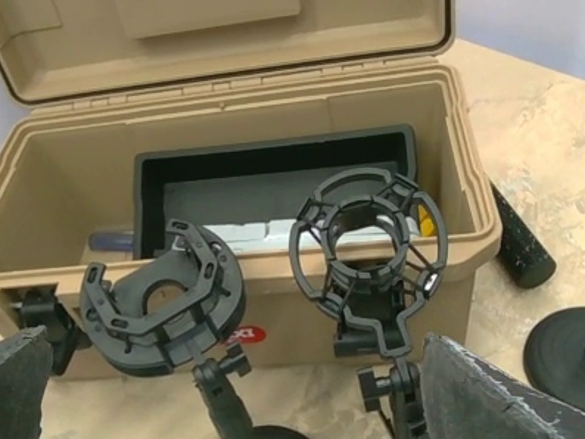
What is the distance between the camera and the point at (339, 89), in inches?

23.8 inches

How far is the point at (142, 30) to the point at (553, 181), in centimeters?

46.7 centimeters

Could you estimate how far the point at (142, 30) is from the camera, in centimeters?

61.5 centimeters

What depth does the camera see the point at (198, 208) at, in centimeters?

66.6 centimeters

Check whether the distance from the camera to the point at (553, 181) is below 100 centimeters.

yes

